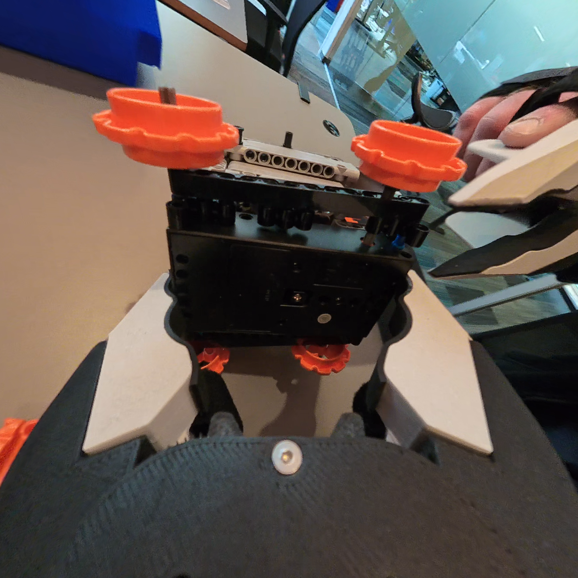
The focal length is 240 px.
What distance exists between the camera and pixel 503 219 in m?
0.16

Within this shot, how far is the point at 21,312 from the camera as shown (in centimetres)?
13.1

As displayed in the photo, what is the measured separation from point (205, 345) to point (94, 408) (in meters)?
0.07

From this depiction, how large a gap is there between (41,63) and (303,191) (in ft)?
0.89

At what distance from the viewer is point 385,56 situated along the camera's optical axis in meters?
3.30

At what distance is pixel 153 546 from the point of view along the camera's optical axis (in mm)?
39

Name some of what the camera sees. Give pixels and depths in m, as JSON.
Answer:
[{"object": "brick-built model", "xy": [290, 225], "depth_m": 0.099}, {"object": "large orange wheel", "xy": [162, 131], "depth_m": 0.066}, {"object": "table", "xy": [62, 219], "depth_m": 0.158}, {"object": "blue bin", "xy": [78, 31], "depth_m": 0.185}, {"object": "grey beam", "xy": [290, 161], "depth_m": 0.134}]

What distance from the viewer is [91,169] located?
180mm

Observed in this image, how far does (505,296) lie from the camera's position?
1419 millimetres

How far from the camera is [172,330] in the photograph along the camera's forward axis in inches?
3.40

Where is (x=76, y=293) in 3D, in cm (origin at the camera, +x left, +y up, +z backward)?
(12.8, -0.3, -14.6)

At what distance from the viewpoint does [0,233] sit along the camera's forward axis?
139 millimetres

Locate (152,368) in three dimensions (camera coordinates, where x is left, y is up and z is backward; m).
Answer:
(0.040, -0.024, -0.072)

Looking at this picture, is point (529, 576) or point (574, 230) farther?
point (574, 230)

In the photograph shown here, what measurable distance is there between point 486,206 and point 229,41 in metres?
1.51

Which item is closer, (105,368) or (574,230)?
(105,368)

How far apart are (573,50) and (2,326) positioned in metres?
3.43

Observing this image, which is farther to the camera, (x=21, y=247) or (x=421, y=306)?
(x=21, y=247)
